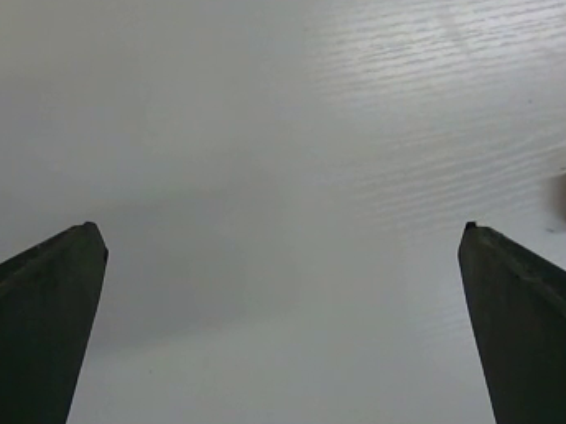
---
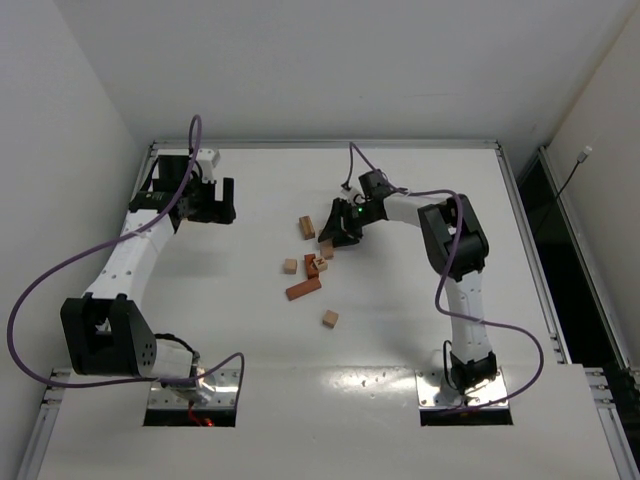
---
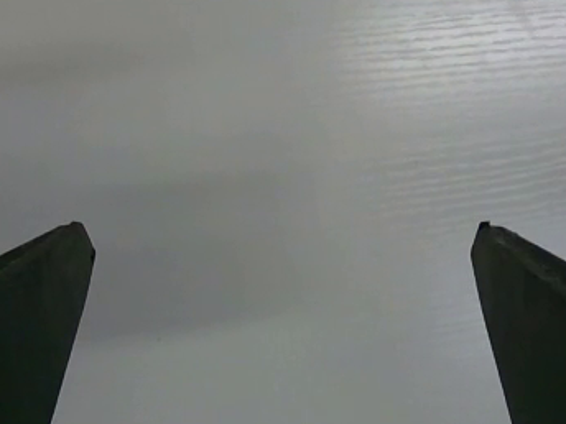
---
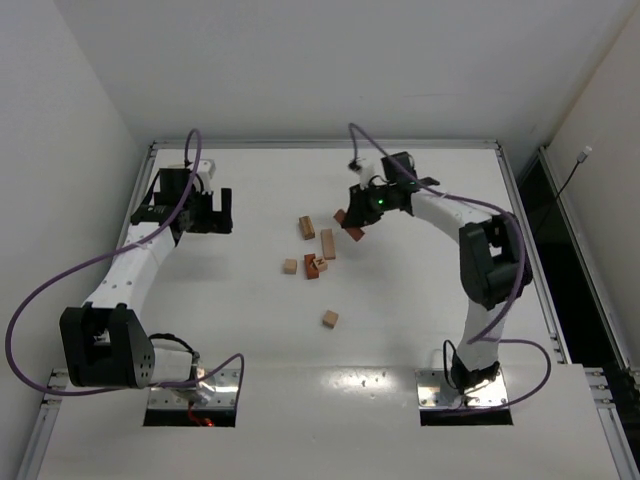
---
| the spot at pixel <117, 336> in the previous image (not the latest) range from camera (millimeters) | 316 |
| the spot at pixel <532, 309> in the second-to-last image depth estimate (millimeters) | 113 |
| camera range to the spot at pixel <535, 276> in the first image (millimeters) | 106 |
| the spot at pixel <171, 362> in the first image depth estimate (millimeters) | 338 |
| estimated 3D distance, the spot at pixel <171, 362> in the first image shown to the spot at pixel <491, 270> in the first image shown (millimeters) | 242 |
